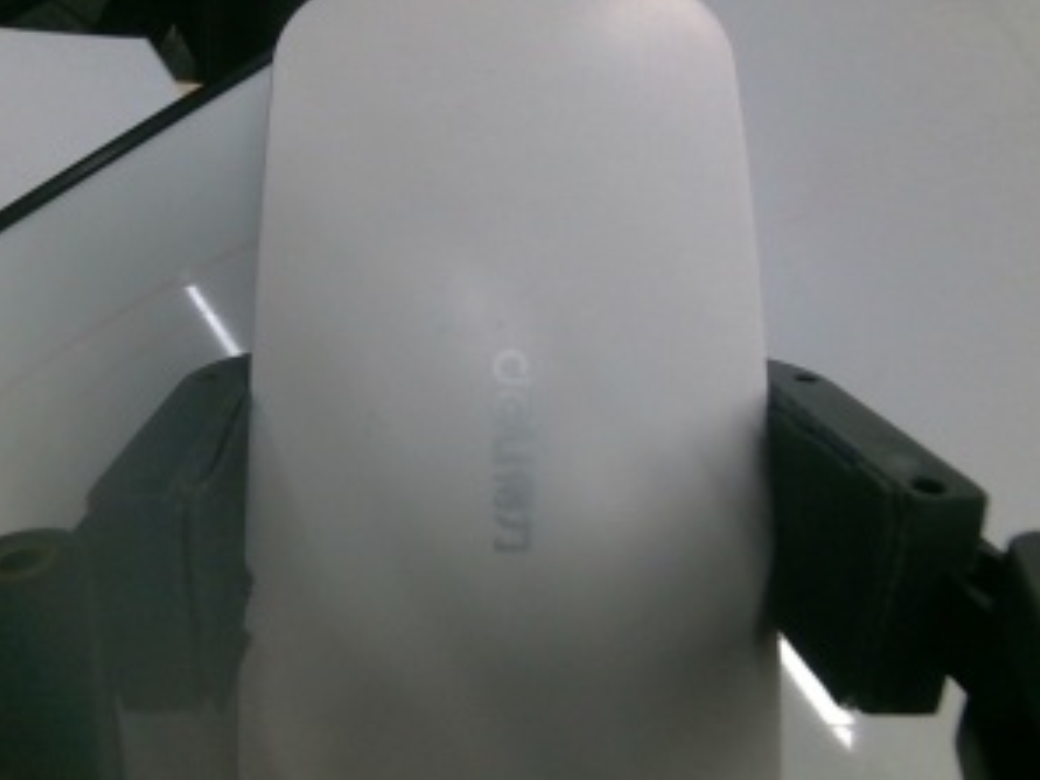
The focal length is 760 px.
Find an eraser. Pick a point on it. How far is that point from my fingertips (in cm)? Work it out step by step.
Where the fingertips would meet: at (486, 404), depth ≈ 11.2 cm
Eraser: at (509, 344), depth ≈ 8.6 cm
Ahead = object depth − fingertip depth = 8.6 − 11.2 = -2.6 cm
Right of the fingertips ≈ 0.1 cm
Down from the fingertips ≈ -0.8 cm
Total distance = √(ahead² + right² + down²) = √((-2.6)² + 0.1² + (-0.8)²) = 2.7 cm
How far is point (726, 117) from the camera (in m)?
0.094
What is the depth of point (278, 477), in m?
0.085
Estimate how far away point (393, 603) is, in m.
0.082
